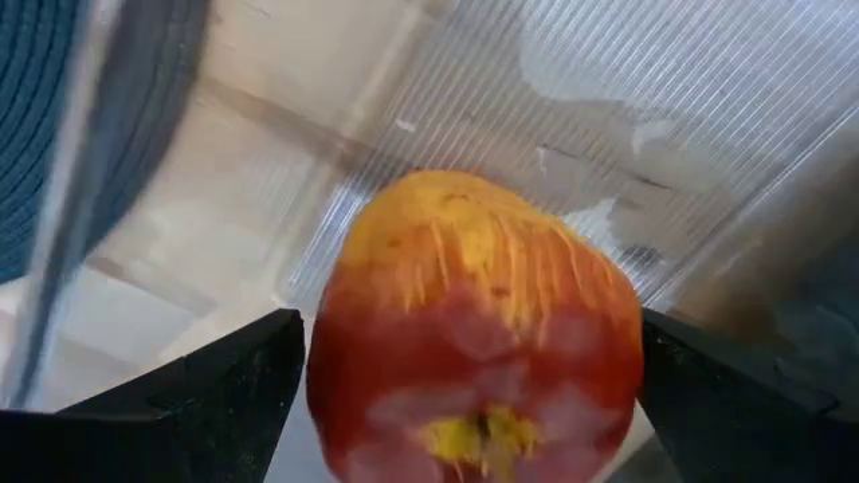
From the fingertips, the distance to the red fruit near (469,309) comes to 3.5 cm.
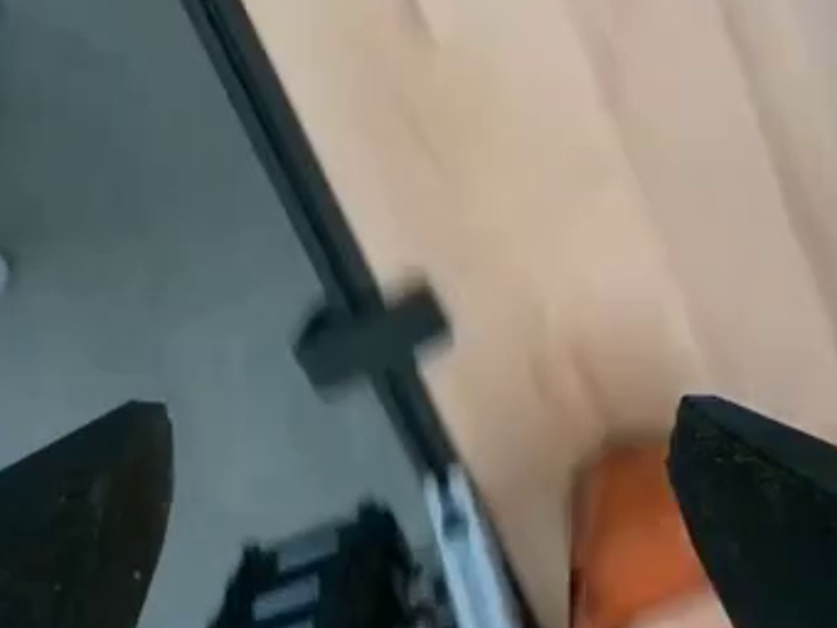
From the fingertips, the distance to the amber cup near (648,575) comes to 17.3 cm.
